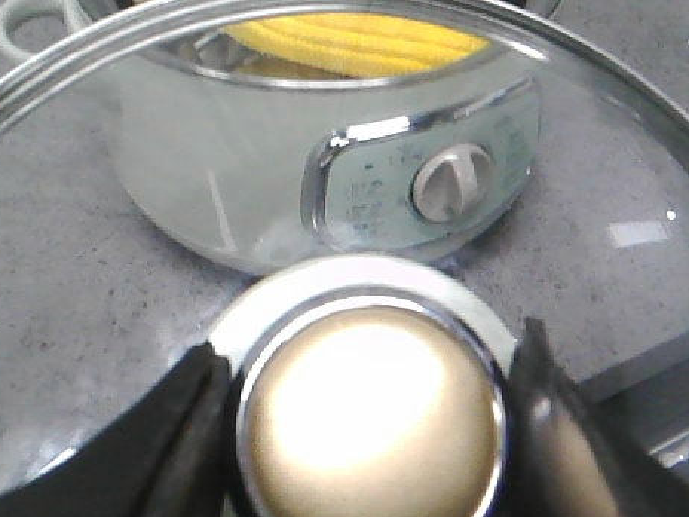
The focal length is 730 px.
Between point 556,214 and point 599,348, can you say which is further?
point 556,214

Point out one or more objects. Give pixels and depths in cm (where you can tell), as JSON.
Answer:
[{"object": "yellow corn", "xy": [352, 43], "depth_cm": 36.9}, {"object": "pot", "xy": [279, 171], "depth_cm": 31.0}, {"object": "glass lid", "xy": [679, 198]}]

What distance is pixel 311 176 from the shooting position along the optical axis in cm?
30.9

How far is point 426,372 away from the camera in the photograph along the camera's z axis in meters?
0.11

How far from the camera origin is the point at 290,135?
0.974ft

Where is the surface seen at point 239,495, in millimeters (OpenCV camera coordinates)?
(-15, 34, 106)

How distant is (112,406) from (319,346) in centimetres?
26.4

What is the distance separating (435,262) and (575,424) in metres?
0.30

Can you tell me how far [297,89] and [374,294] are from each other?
0.19 m

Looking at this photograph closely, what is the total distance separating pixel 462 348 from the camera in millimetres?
111

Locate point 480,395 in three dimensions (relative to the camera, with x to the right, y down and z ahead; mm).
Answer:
(20, 20, 108)

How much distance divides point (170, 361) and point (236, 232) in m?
0.07

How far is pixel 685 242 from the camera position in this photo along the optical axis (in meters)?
0.41

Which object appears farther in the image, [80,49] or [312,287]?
[80,49]

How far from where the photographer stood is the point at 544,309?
384 millimetres

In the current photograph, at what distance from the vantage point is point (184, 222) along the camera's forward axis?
35.5 cm

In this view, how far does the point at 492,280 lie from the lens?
0.40 meters

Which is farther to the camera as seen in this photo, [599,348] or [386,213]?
[599,348]
